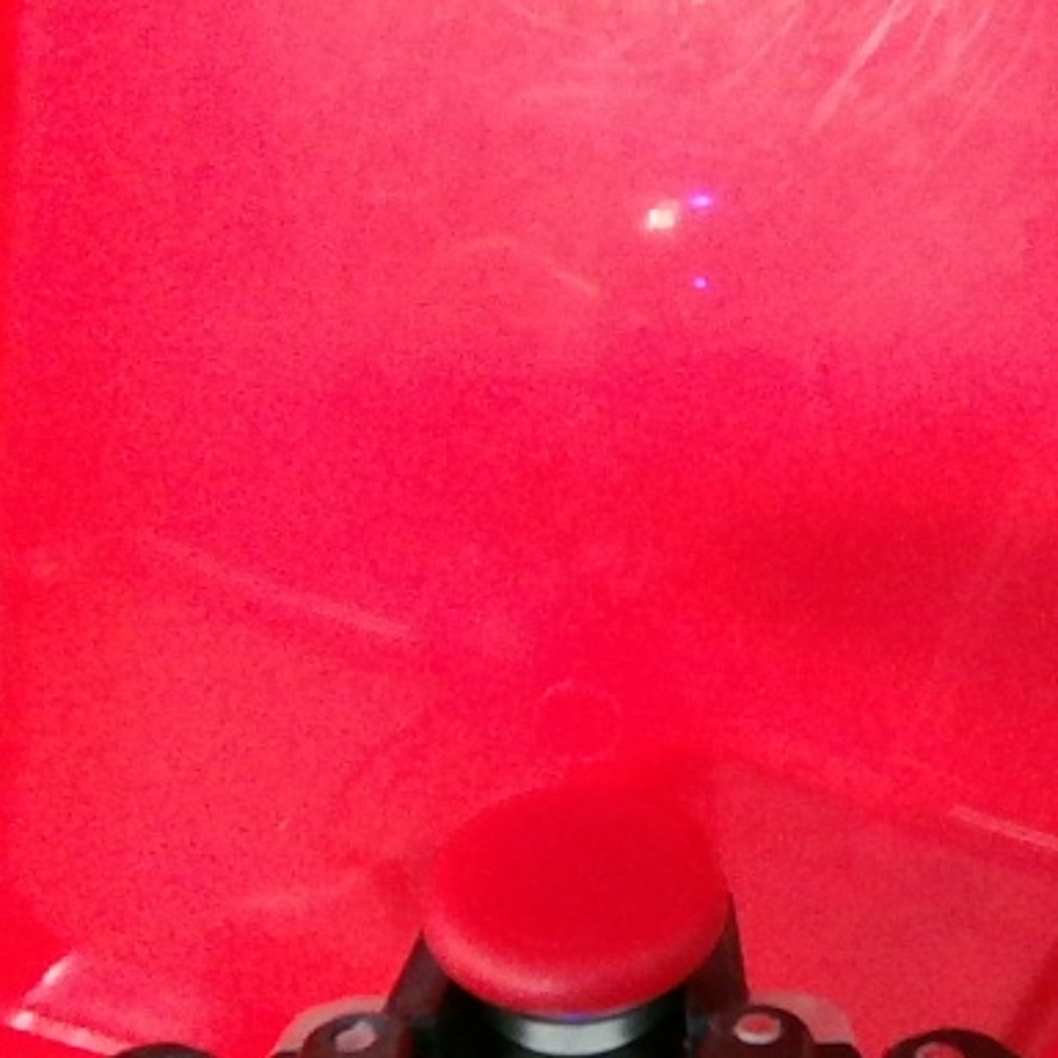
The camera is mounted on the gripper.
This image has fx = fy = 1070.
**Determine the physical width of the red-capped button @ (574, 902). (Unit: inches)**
1.4

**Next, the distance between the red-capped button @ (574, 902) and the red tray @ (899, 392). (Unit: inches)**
3.6

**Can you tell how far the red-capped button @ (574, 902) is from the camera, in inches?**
5.0

